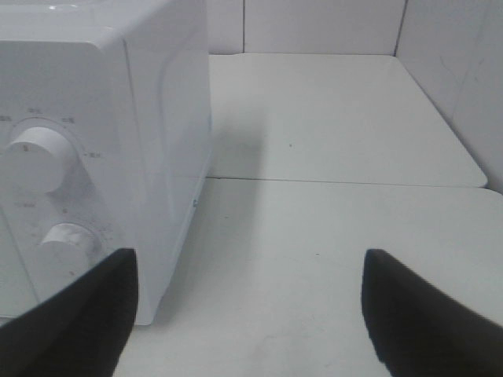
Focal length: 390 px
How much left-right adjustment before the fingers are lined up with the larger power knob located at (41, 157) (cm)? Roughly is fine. 12 centimetres to the left.
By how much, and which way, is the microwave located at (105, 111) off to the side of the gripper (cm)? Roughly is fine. 8 centimetres to the left.
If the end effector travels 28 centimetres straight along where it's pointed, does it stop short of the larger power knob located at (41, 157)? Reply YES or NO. NO.
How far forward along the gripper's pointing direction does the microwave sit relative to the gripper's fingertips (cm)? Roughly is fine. 13 centimetres.
